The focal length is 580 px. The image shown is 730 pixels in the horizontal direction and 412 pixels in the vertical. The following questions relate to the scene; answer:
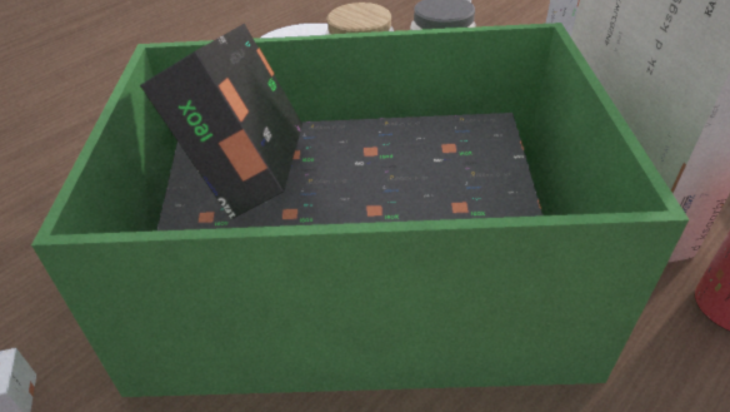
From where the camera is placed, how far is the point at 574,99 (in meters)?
0.483

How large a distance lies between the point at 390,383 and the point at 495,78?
11.79 inches

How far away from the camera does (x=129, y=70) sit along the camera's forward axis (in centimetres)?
48.8

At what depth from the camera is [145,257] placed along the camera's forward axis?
0.339 m

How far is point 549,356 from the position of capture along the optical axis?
42.0 cm

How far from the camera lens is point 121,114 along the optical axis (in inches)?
18.02

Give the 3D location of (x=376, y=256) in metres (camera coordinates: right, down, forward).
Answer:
(0.007, 0.030, 0.346)

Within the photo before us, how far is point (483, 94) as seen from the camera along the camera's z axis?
1.860 feet

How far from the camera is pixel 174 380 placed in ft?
1.398

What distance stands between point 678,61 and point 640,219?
18.5cm

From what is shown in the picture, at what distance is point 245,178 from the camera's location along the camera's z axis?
35.2 cm

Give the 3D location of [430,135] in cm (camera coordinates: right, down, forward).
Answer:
(5.8, -6.2, 52.6)

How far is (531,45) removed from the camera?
53.7 centimetres

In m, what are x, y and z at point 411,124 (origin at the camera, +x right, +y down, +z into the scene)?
(0.042, -0.073, 0.536)
